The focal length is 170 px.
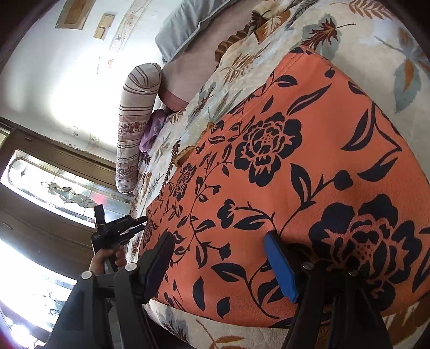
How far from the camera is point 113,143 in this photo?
1151mm

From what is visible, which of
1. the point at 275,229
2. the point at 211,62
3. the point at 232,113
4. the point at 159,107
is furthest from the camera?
the point at 159,107

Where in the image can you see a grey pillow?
[187, 27]

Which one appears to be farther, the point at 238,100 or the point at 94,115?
the point at 94,115

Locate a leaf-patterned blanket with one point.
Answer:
[376, 27]

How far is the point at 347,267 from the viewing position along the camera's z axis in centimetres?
6.2

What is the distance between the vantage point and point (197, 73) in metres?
0.497

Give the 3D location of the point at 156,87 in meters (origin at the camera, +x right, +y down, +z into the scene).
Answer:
(-0.232, -0.383, 0.510)

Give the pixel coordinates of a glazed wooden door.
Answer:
(53,188)

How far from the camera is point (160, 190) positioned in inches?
18.63

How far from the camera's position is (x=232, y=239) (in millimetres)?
126

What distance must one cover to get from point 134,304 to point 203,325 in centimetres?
15.0

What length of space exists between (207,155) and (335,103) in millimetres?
182

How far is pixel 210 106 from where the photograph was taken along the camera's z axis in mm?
360

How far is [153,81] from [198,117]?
289 millimetres

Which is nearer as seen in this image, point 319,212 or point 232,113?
point 319,212

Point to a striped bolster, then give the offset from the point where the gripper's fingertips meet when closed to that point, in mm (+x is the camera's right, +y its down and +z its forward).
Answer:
(136, 121), offset (-335, -315, 448)

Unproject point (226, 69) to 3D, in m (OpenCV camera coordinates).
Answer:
(0.023, -0.342, 0.380)

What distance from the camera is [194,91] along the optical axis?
55.3cm

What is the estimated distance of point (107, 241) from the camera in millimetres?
298

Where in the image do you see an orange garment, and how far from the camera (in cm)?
(281, 160), 11.7 cm

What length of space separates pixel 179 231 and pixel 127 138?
0.598 m
